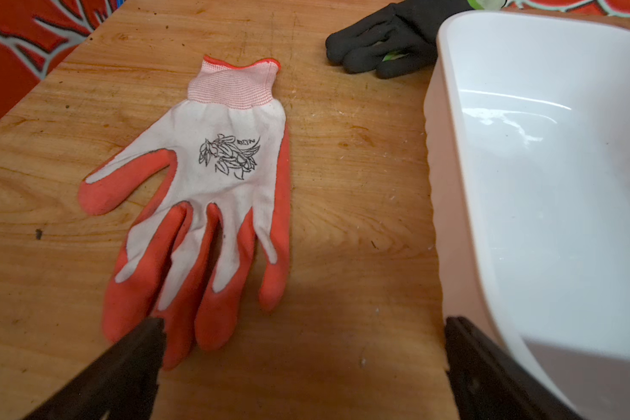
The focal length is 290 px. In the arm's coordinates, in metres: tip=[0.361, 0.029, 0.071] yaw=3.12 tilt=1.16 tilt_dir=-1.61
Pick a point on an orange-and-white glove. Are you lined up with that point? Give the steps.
Orange-and-white glove: at (218, 141)
Where the gripper would land if it went straight down: (298, 358)
Offset right in the image ≈ -0.055 m
Offset up in the image ≈ 0.116 m
Image right, in the arm's axes = (cos(yaw), sin(yaw)) = (cos(3.12), sin(3.12)) = (-1.000, 0.022)
Image up, in the arm's axes = (-sin(yaw), cos(yaw)) = (-0.022, -1.000)
Move = offset right × image right + offset up × image up = -0.055 × (-1.000, 0.022) + 0.116 × (-0.022, -1.000) = (0.052, -0.117) m
Target = tip + move = (0.361, 0.029) + (0.052, -0.117) = (0.413, -0.088) m
Length of the move = √(0.052² + (-0.117)²) = 0.128 m
Lined up (within 0.02 m)? 0.128 ≥ 0.02, so no
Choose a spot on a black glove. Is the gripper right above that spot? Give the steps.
Black glove: at (400, 29)
Where the gripper would land if it went straight down: (298, 358)
Offset right in the image ≈ 0.101 m
Offset up in the image ≈ 0.255 m
Image right, in the arm's axes = (cos(yaw), sin(yaw)) = (cos(3.12), sin(3.12)) = (-1.000, 0.022)
Image up, in the arm's axes = (-sin(yaw), cos(yaw)) = (-0.022, -1.000)
Move = offset right × image right + offset up × image up = 0.101 × (-1.000, 0.022) + 0.255 × (-0.022, -1.000) = (-0.107, -0.253) m
Target = tip + move = (0.361, 0.029) + (-0.107, -0.253) = (0.254, -0.224) m
Length of the move = √((-0.107)² + (-0.253)²) = 0.275 m
Lined up (within 0.02 m)? 0.275 ≥ 0.02, so no
